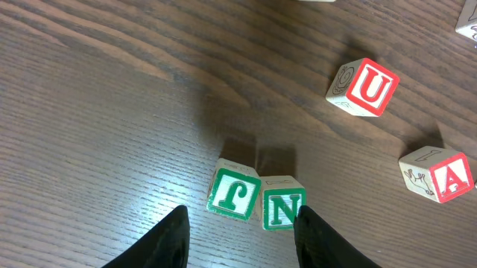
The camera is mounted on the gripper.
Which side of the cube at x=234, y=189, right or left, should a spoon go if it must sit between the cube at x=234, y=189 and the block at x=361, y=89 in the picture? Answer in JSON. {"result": "right"}
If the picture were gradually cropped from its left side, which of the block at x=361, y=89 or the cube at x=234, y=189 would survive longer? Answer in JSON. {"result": "the block"}
